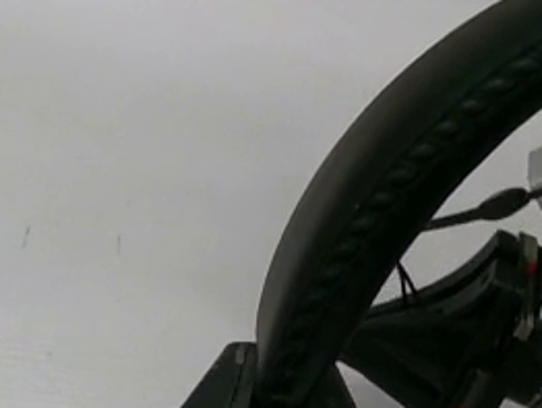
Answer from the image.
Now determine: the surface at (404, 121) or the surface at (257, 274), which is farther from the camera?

surface at (257, 274)

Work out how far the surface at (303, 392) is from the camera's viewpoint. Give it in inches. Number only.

4.2

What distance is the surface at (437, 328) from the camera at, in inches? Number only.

16.5

